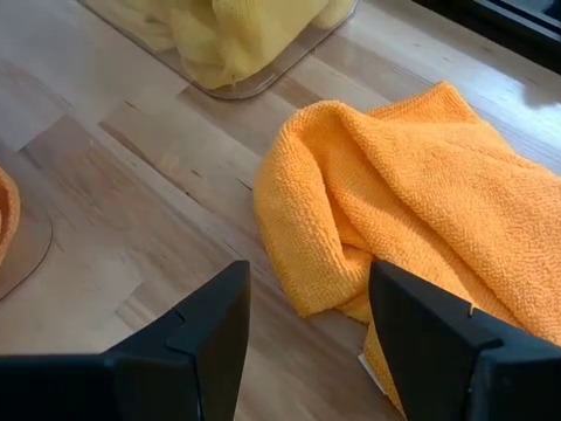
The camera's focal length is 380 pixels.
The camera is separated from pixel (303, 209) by 17.3 centimetres.
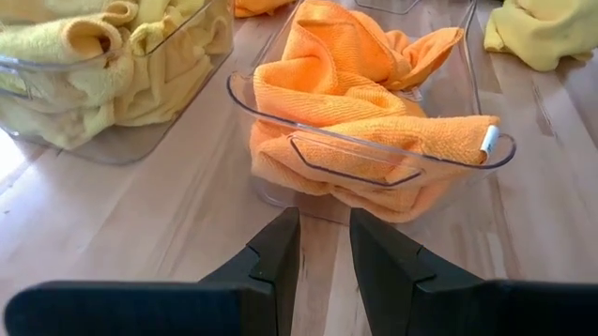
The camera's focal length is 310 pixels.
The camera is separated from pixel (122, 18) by 24.8 centimetres.
